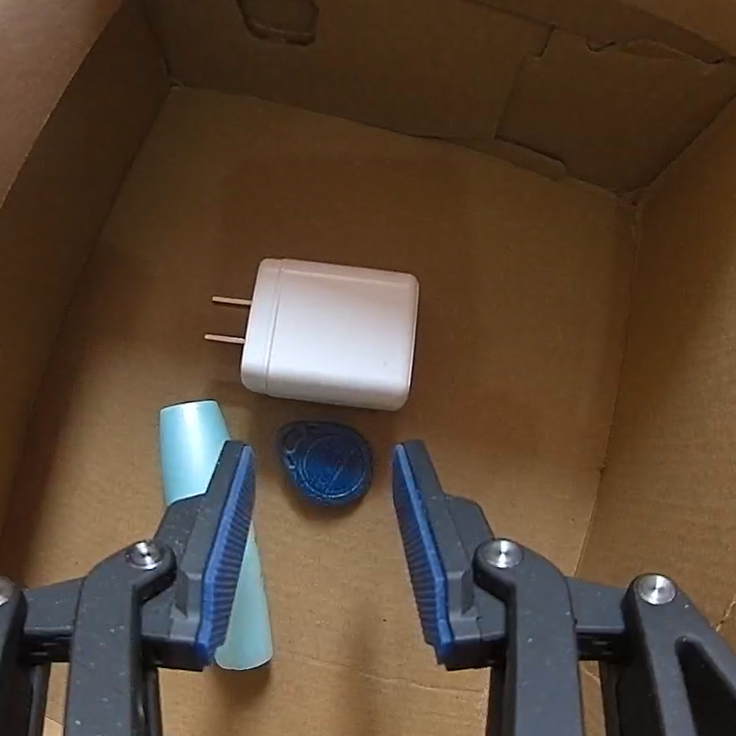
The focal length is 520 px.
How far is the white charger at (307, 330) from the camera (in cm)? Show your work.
True span ≈ 5.0 cm
Edge pixels: (247, 324), (413, 343)
Apparent span = √((413 − 247)² + (343 − 324)²) = 167 px
Distance = focal length × true span ÷ apparent span = 520 × 5.0 ÷ 167 = 15.6 cm
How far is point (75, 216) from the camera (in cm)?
17.1
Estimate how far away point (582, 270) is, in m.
0.184
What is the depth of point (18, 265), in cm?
14.3
